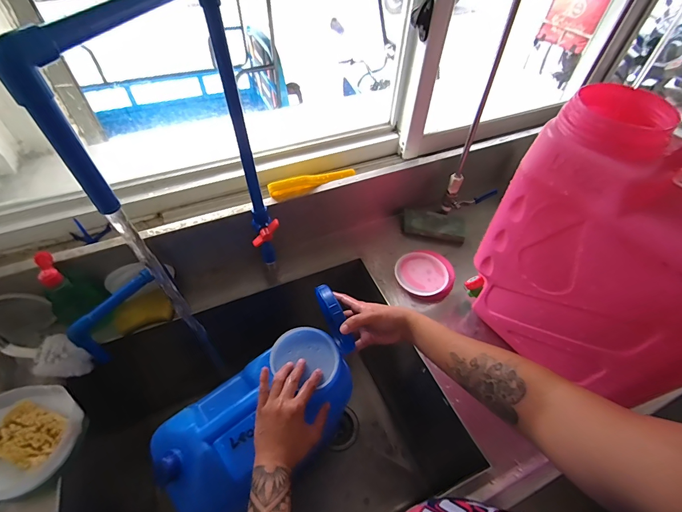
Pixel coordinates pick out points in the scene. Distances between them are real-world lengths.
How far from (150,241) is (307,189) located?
31.0cm

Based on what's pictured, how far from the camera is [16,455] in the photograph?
0.48 m

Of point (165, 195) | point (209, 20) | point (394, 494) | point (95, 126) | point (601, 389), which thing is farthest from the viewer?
point (95, 126)

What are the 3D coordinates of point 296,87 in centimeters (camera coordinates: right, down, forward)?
(-32.0, -120.6, 247.9)

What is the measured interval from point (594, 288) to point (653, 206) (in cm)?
11.9

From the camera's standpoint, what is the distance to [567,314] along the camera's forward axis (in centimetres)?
49.3

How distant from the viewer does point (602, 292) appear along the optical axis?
441mm

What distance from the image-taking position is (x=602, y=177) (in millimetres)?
400

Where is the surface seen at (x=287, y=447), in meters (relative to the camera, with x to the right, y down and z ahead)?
(-0.074, 0.267, 0.483)

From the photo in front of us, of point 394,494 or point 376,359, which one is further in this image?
point 376,359

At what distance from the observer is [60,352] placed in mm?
575

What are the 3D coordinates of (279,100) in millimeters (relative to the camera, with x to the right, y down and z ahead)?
(-345, -869, 1931)

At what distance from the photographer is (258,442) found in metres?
0.49

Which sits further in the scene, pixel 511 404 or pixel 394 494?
pixel 394 494

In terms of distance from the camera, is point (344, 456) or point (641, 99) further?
point (344, 456)

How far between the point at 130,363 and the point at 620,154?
103.7 cm

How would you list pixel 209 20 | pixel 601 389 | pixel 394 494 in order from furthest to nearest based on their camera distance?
pixel 394 494
pixel 601 389
pixel 209 20

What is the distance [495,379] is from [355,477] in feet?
1.78

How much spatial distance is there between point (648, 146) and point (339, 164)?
59.7cm

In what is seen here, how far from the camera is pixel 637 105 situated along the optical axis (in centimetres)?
44.6

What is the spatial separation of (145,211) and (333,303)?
429 mm

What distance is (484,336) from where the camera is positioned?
666mm

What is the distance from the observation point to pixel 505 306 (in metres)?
0.59
